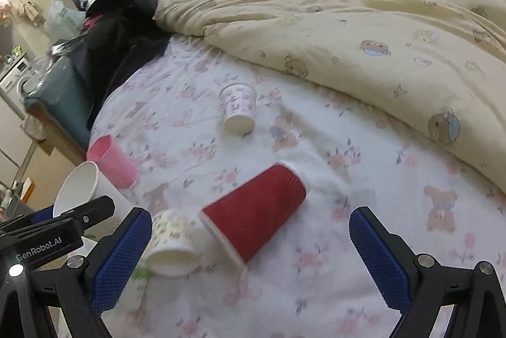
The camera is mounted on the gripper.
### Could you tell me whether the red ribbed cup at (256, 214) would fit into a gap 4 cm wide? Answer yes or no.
No.

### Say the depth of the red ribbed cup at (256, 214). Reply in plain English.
Roughly 26 cm.

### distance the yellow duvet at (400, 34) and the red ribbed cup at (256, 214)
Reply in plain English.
I'd say 41 cm.

